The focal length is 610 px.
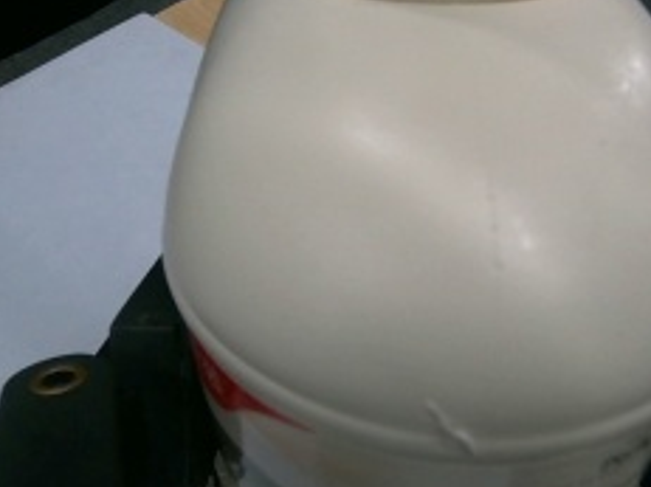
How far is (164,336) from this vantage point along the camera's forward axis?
0.08 metres

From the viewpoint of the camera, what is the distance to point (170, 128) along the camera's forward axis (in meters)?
0.36

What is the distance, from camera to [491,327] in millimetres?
54

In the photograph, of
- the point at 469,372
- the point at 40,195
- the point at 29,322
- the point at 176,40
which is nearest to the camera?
the point at 469,372

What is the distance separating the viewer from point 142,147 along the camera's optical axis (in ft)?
1.16

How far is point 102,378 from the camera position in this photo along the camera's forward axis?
70 mm

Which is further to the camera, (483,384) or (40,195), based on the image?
(40,195)

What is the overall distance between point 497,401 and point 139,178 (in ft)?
1.02

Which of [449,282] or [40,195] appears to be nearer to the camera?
[449,282]

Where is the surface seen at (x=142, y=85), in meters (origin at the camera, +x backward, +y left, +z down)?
(-0.384, 0.114, -0.099)

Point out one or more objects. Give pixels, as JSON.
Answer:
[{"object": "cream bottle", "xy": [449, 229]}]

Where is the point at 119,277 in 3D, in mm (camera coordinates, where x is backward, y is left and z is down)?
(-300, 99, 16)

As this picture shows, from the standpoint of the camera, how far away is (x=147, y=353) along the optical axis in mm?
76

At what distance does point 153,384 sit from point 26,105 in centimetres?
35.3

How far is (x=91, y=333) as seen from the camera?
0.28 metres

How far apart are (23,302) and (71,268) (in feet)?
0.09

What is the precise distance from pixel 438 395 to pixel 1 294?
0.29 metres

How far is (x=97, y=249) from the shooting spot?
0.31 m
